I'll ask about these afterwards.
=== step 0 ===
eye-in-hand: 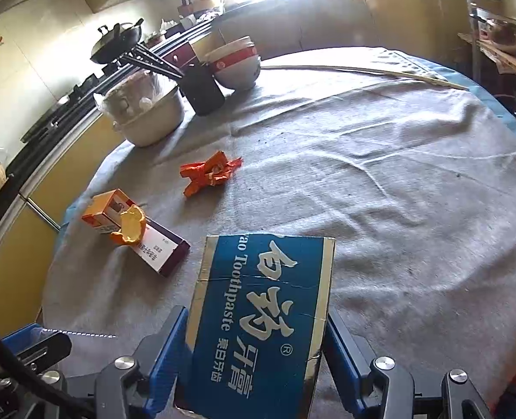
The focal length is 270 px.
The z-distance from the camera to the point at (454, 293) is 150 mm.
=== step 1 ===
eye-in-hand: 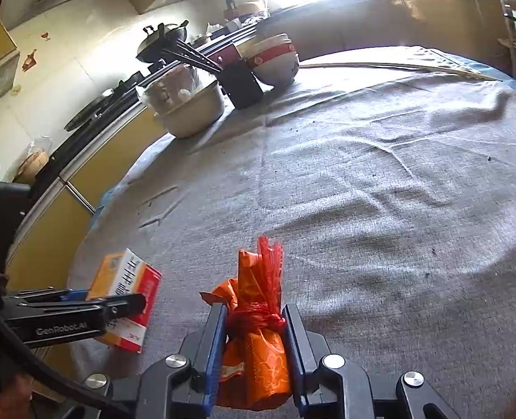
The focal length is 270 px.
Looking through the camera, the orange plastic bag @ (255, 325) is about 94 mm away.
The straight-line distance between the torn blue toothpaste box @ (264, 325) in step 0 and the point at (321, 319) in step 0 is 22 mm.
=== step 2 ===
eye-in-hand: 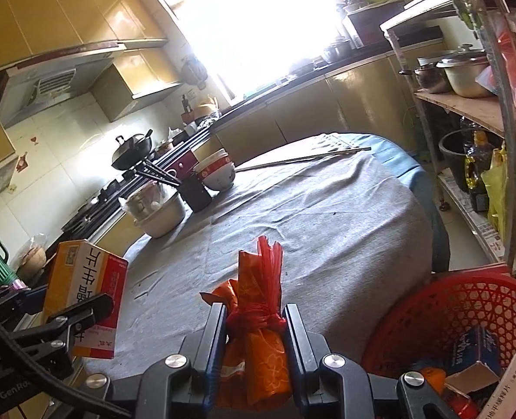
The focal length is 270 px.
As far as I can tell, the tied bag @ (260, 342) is 89 mm from the camera.
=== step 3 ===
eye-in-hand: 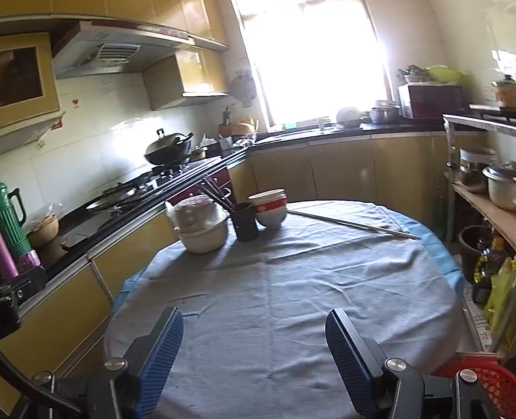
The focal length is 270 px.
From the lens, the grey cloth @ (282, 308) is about 491 mm away.
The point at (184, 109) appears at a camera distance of 2159 mm.
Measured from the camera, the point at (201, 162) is 1628 mm away.
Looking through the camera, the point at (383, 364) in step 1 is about 120 mm away.
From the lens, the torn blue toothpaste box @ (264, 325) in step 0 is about 95 mm away.
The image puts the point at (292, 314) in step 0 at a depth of 95 mm.
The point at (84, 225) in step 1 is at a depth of 612 mm.
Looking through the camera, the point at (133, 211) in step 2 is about 763 mm away.
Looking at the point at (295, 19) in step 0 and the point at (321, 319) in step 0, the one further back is the point at (295, 19) in step 0.
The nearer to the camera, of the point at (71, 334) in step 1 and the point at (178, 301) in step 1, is the point at (71, 334) in step 1.
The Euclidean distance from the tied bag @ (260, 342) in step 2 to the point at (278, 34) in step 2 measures 2348 mm.
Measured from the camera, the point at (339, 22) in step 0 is 1130 mm away.
